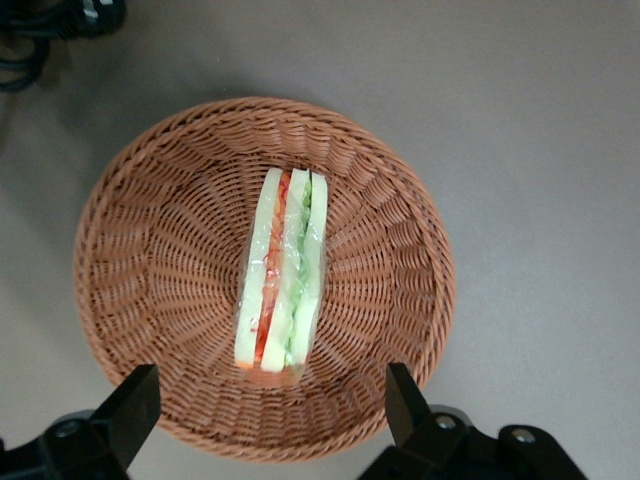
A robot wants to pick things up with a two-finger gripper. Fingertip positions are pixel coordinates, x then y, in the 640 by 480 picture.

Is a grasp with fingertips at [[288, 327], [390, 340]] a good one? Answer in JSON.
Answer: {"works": false, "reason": "finger_hits_object"}

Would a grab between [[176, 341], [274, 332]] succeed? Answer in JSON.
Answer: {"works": false, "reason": "finger_hits_object"}

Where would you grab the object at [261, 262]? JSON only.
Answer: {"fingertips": [[233, 283], [333, 304]]}

